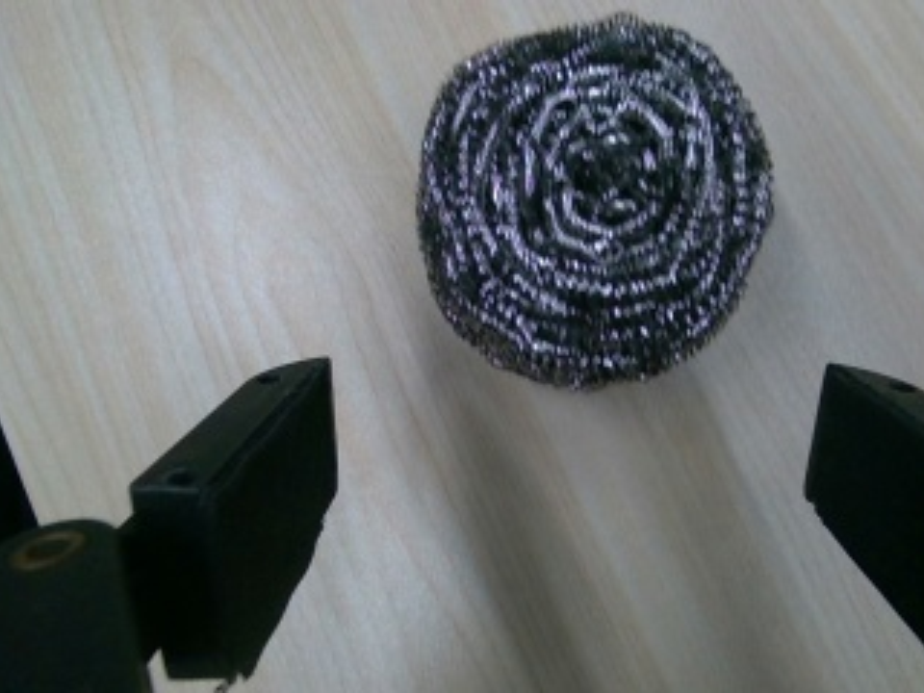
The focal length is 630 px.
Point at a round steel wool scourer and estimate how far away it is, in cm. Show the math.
Position in the image: (593, 186)
Opposite edges: (423, 244), (769, 164)
Size in the image = √((769 - 423)² + (244 - 164)²) = 355 px
Real size ≈ 5.4 cm
Distance from the camera = focal length · real size / size in the image = 630 · 5.4 / 355 = 9.6 cm
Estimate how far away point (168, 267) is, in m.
0.137
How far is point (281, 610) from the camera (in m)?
0.076
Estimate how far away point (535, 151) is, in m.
0.093
